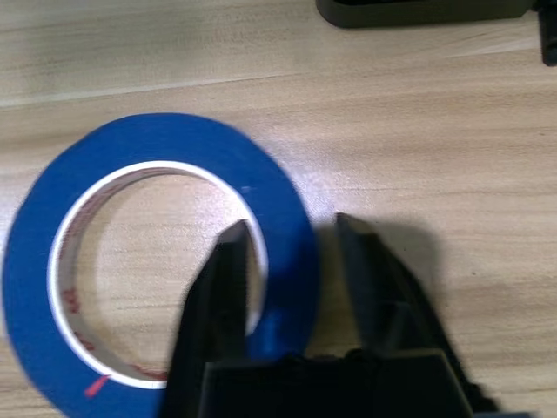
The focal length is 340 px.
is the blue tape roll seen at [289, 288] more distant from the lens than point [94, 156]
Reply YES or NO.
NO
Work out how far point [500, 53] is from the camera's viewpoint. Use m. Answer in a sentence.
Relative to the camera, point [500, 53] sits at a depth of 0.174 meters.
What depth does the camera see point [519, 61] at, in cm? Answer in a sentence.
Point [519, 61] lies at roughly 17.3 centimeters from the camera.
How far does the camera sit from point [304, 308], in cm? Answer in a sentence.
Point [304, 308] appears at a camera distance of 14.3 centimeters.
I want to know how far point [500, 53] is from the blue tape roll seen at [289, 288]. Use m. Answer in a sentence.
The distance of point [500, 53] from the blue tape roll seen at [289, 288] is about 0.161 meters.
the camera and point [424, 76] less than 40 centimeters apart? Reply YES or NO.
YES
